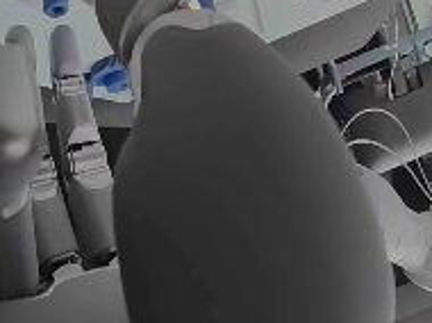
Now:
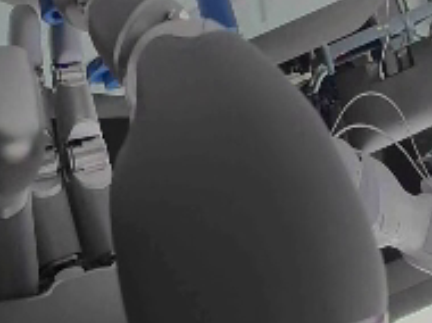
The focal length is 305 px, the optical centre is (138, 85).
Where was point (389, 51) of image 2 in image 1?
[398, 71]
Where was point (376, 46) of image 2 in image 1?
[385, 66]
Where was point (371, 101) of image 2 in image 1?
[377, 118]
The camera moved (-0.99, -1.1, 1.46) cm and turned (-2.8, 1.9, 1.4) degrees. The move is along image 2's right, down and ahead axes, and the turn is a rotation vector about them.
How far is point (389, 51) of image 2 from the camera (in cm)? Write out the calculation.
In image 1: (398, 71)
Lens distortion: too large to triangulate
Estimated depth ≈ 122.6 cm
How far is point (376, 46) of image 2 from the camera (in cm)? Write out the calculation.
In image 1: (385, 66)
Lens distortion: too large to triangulate
Estimated depth ≈ 126.1 cm
